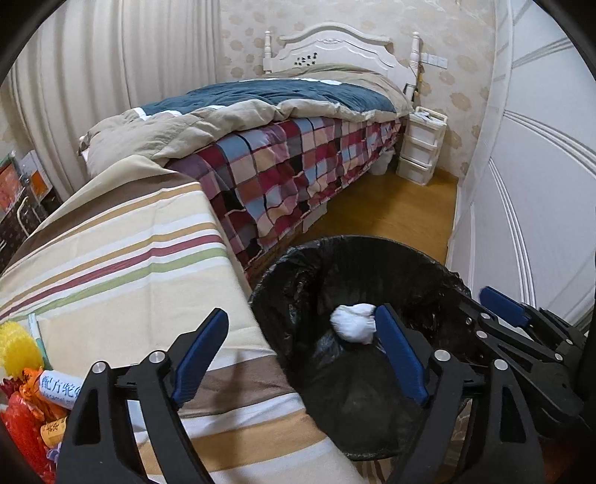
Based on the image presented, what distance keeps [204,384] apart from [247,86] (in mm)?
1498

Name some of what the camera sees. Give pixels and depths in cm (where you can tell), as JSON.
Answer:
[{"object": "white headboard", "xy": [335, 45]}, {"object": "bed", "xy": [298, 156], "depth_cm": 64.6}, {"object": "blue-and-beige duvet", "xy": [268, 97], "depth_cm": 54.0}]

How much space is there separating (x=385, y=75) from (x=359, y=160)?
3.811ft

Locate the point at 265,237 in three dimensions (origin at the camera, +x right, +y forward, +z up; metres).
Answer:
(-0.099, 0.655, 0.035)

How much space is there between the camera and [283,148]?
1.890ft

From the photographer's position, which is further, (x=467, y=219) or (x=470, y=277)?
(x=467, y=219)

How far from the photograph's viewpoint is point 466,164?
1471mm

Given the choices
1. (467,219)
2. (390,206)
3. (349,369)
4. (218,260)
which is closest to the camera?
(218,260)

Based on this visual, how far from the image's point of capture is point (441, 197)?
1471 mm

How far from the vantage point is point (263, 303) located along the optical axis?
0.804ft

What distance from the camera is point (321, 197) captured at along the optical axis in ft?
2.820

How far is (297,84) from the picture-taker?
3.460 ft

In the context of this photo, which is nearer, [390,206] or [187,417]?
[187,417]

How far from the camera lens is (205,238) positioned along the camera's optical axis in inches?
7.81

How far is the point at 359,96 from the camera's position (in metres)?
0.858

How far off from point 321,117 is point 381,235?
70.8 centimetres

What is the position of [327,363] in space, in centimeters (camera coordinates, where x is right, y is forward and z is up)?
(4.0, 29.5, -16.1)

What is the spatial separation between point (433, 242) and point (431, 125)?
84.5 centimetres
